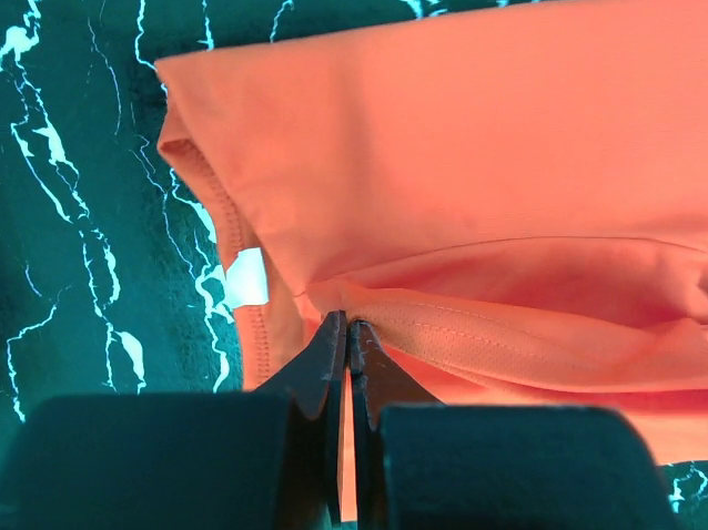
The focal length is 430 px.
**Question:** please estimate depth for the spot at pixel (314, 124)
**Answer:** 0.169 m.

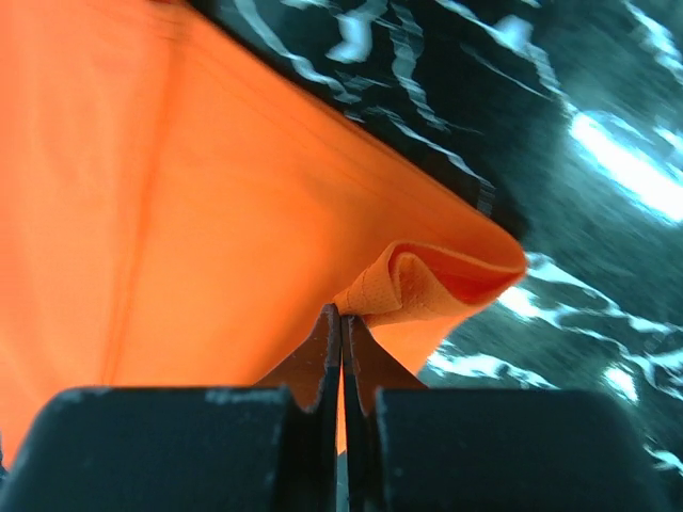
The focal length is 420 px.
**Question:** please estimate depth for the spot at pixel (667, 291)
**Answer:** 0.151 m.

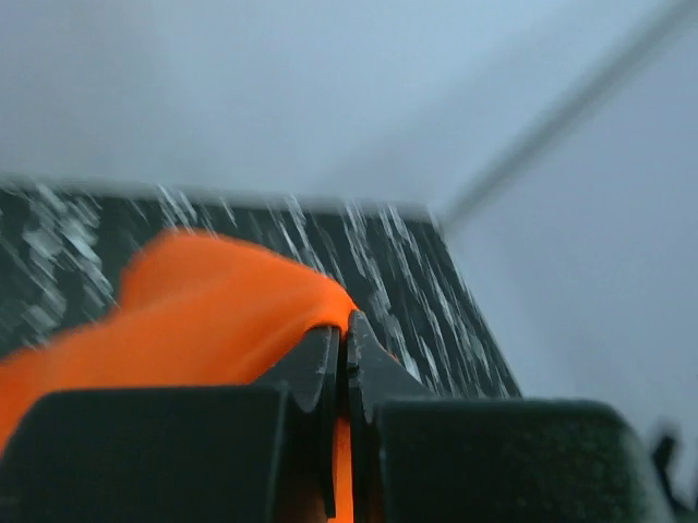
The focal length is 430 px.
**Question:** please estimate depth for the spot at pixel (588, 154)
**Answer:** 0.807 m.

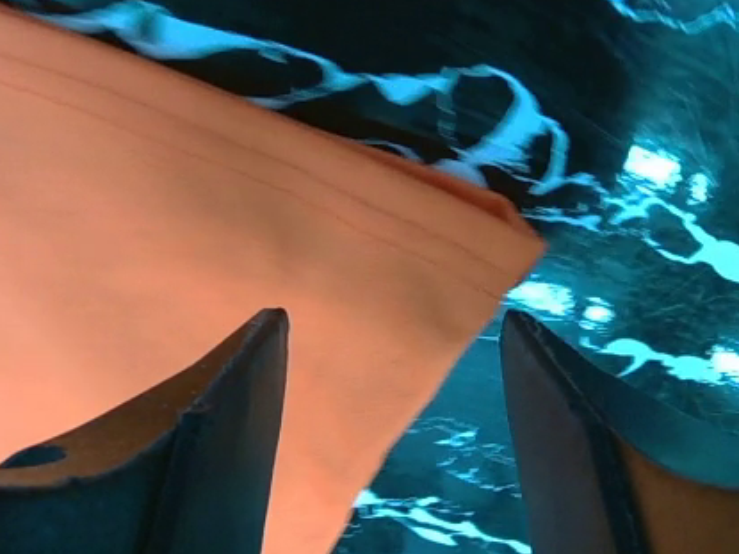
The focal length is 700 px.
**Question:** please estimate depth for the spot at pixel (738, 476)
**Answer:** 0.064 m.

